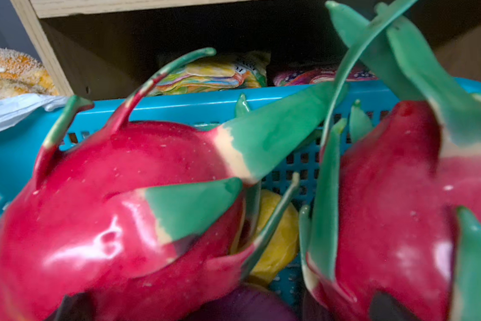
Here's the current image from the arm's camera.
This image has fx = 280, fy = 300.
### Will a move to the left bring the gripper farther from the dragon fruit at (106, 215)?
No

### With this view, which vertical direction should the gripper go to avoid bumping into the dragon fruit at (106, 215)?
down

